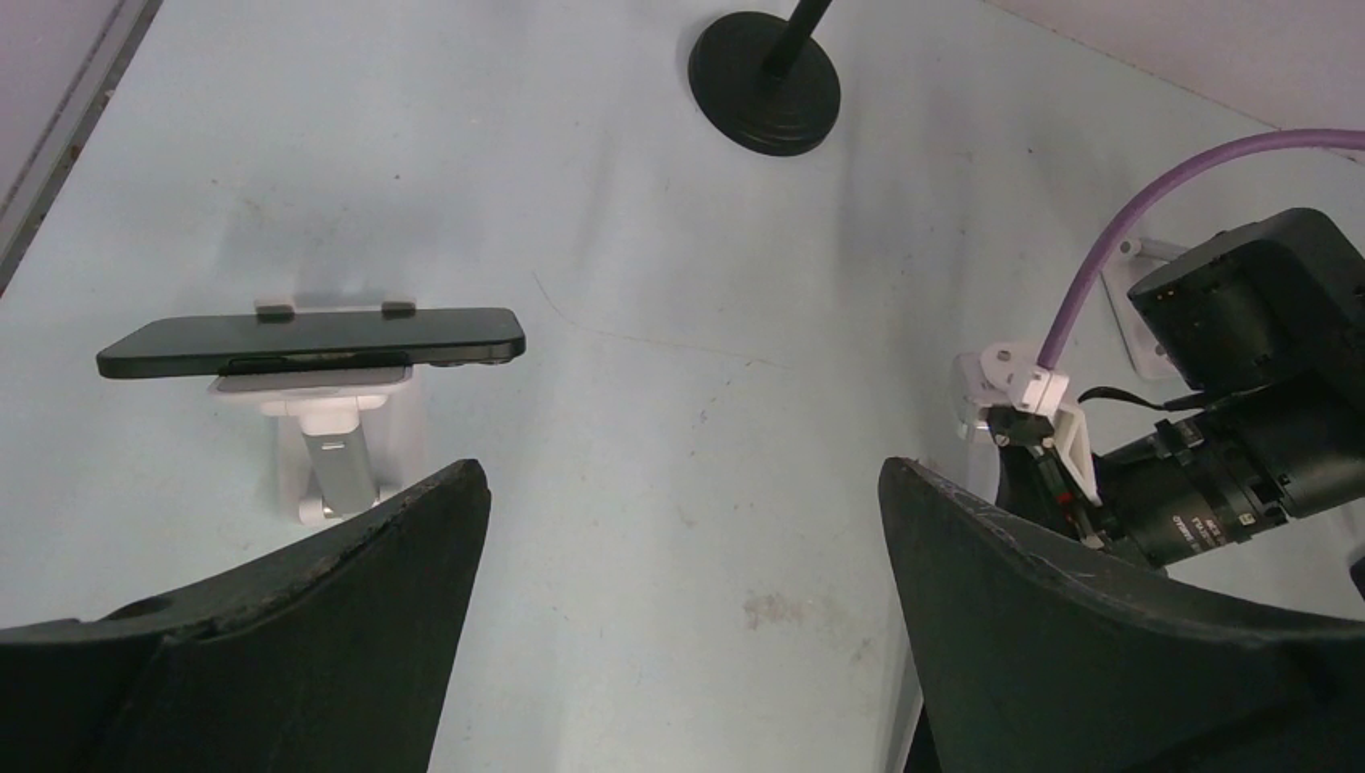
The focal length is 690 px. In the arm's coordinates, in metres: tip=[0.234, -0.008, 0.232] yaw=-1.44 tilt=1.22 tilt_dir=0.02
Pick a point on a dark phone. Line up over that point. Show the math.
Dark phone: at (428, 337)
Where the gripper would land: (554, 555)
Gap right in the image ≈ -0.065 m
Gap up in the image ≈ 0.075 m
Image right, in the arm's axes = (cos(yaw), sin(yaw)) = (cos(-1.44), sin(-1.44)) = (0.130, -0.991)
Image up, in the arm's axes = (-sin(yaw), cos(yaw)) = (0.991, 0.130)
Move = gap right × image right + gap up × image up = -0.065 × (0.130, -0.991) + 0.075 × (0.991, 0.130) = (0.066, 0.074) m
New position = tip + move = (0.234, -0.008) + (0.066, 0.074) = (0.300, 0.066) m
Length of the move = √(0.066² + 0.074²) = 0.099 m
Lined up before the move (within 0.02 m)? 0.099 ≥ 0.02, so no
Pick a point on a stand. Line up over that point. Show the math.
Stand: at (760, 71)
Where the gripper would land: (554, 555)
Gap right in the image ≈ 0.118 m
Gap up in the image ≈ 0.325 m
Image right, in the arm's axes = (cos(yaw), sin(yaw)) = (cos(-1.44), sin(-1.44)) = (0.130, -0.991)
Image up, in the arm's axes = (-sin(yaw), cos(yaw)) = (0.991, 0.130)
Move = gap right × image right + gap up × image up = 0.118 × (0.130, -0.991) + 0.325 × (0.991, 0.130) = (0.337, -0.075) m
New position = tip + move = (0.234, -0.008) + (0.337, -0.075) = (0.571, -0.083) m
Length of the move = √(0.337² + (-0.075)²) = 0.345 m
Lined up before the move (within 0.02 m)? 0.345 ≥ 0.02, so no
